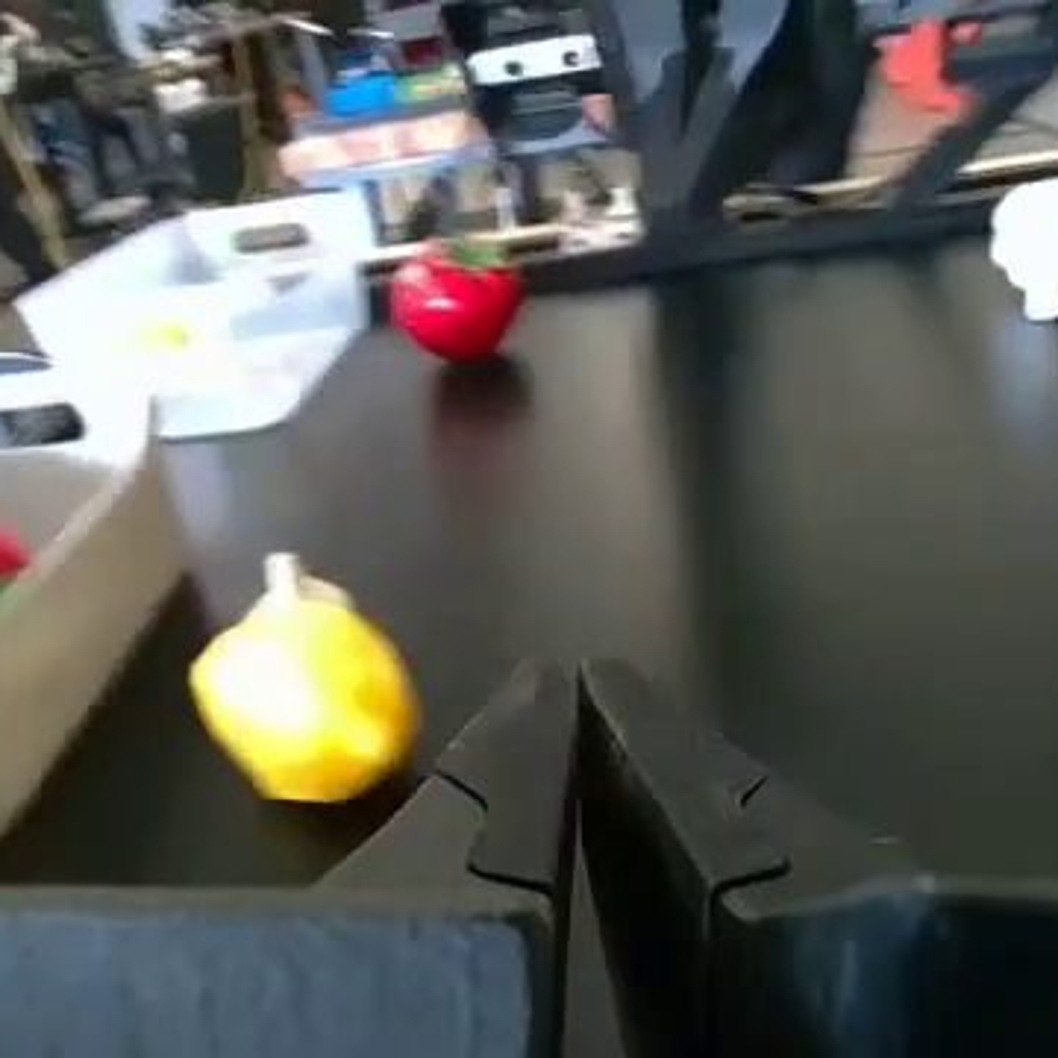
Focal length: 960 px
Which side edge of the image is the lemon close to, left or right?
Left
In a per-half count of items, which half's total, left or right, does the lemon add to?
Left
